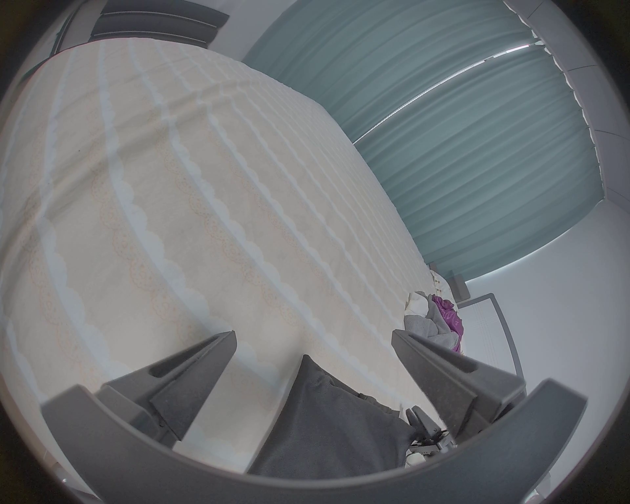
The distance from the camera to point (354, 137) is 123 cm.
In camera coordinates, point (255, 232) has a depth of 18 cm.
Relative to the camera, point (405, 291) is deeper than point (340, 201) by 10 cm.
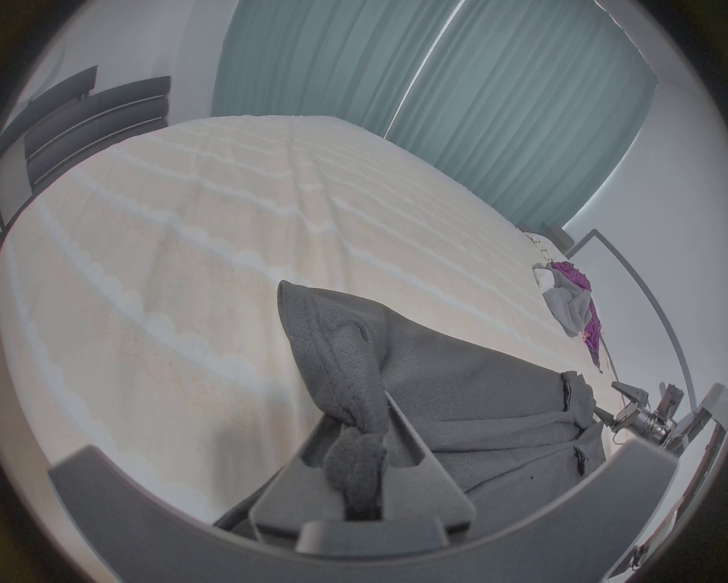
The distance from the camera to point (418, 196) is 41 cm.
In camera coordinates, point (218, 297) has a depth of 11 cm.
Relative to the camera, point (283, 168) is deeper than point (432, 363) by 10 cm.
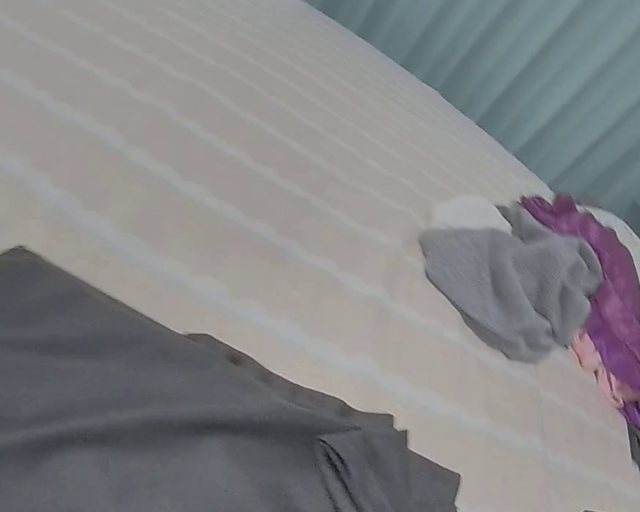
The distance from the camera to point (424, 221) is 44 cm.
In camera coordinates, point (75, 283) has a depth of 19 cm.
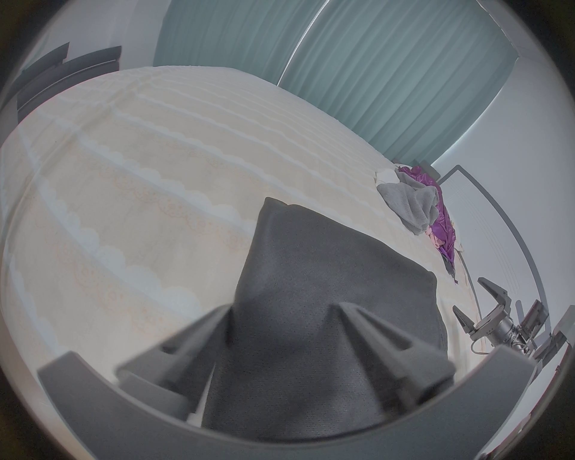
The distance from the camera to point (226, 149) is 18 cm.
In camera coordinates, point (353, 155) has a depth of 46 cm.
